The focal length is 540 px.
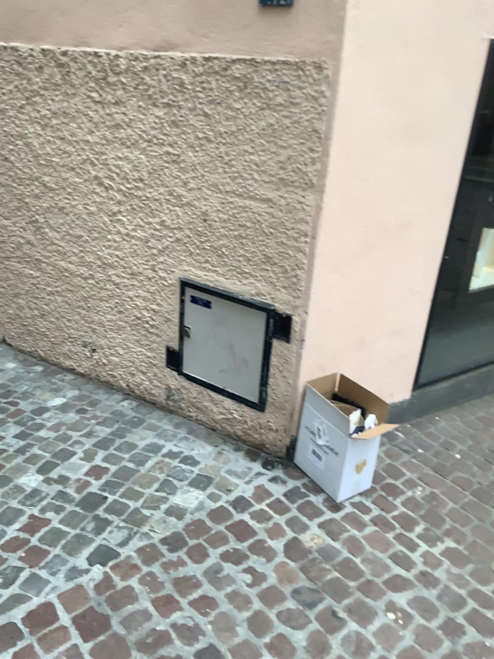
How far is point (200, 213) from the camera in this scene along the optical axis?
95.5 inches

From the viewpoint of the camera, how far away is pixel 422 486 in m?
2.50

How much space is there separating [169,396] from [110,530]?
0.91 metres

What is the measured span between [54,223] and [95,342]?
0.70 metres

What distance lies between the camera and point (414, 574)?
2.02 m

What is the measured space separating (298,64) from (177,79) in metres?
0.57

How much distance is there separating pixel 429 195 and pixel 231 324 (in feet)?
3.37

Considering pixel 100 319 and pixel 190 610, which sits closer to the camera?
pixel 190 610

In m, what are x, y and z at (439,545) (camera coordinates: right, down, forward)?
(0.77, 0.89, 2.17)

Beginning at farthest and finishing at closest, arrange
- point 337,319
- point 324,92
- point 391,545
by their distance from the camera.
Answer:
point 337,319
point 391,545
point 324,92

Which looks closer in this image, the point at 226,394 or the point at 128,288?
the point at 226,394

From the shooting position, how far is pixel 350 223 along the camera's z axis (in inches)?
87.4

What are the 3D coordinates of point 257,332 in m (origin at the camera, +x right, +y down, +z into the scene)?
(0.05, 0.04, 2.45)

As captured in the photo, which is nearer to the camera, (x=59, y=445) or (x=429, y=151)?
(x=429, y=151)

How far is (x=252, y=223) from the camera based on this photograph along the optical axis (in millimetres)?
2291

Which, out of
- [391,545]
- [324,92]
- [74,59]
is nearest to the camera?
[324,92]

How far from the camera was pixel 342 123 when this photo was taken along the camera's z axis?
2043mm

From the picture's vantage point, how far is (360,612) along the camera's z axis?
72.1 inches

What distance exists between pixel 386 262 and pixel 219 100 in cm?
97

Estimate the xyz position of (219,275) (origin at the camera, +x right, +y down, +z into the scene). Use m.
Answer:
(-0.12, -0.21, 2.47)

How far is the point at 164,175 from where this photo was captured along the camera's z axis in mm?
2475

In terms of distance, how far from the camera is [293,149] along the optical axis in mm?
2088

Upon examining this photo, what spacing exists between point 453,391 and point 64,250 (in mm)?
2447
